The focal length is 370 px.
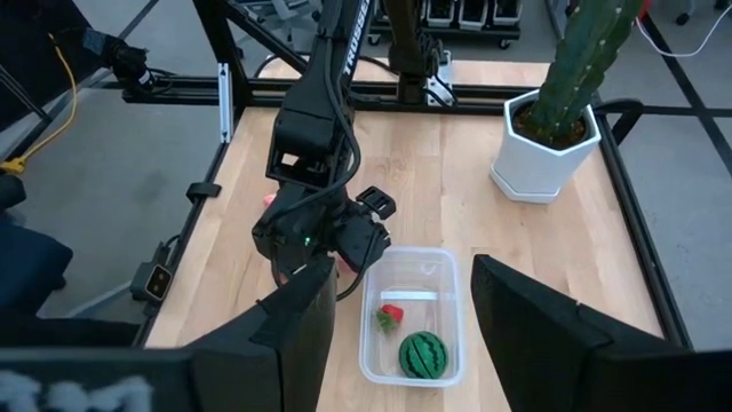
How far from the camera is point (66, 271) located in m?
1.516

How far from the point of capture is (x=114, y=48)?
71.5 cm

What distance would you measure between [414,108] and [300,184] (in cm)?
45.9

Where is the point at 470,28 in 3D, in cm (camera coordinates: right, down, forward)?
(62.0, -108.0, 220.9)

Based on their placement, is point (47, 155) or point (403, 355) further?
point (47, 155)

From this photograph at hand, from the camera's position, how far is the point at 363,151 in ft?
2.349

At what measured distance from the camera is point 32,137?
1.968 m

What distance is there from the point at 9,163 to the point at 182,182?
925mm

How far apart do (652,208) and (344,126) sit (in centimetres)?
177.9

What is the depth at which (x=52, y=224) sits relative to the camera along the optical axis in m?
1.655

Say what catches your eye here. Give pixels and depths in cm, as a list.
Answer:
- red strawberry (391, 318): 50.7 cm

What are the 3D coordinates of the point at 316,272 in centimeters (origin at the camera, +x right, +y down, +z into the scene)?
(-1.3, 1.6, 9.2)

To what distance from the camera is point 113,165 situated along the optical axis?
184.1 centimetres

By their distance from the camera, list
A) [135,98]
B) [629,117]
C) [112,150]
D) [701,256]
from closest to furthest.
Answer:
[629,117] → [135,98] → [701,256] → [112,150]

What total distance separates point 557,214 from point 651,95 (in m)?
2.001

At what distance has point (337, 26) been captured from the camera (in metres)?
0.360

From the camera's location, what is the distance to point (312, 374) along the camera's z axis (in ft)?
0.260

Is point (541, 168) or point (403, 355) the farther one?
point (541, 168)
